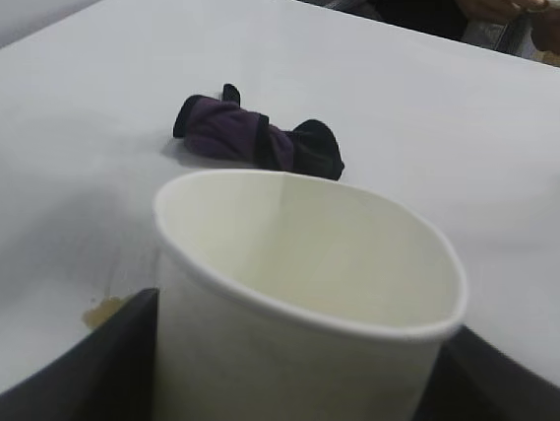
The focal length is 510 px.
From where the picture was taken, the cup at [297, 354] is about 7.4 centimetres away.
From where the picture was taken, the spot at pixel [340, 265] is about 12.7 centimetres away.
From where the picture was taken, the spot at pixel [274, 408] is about 7.9 centimetres away.
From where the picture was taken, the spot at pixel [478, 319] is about 25.3 centimetres away.
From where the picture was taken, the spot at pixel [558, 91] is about 52.2 centimetres away.
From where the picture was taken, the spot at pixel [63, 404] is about 7.3 centimetres away.
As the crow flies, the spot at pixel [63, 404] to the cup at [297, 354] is 3.4 centimetres.
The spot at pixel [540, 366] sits 23.6 centimetres from the camera.
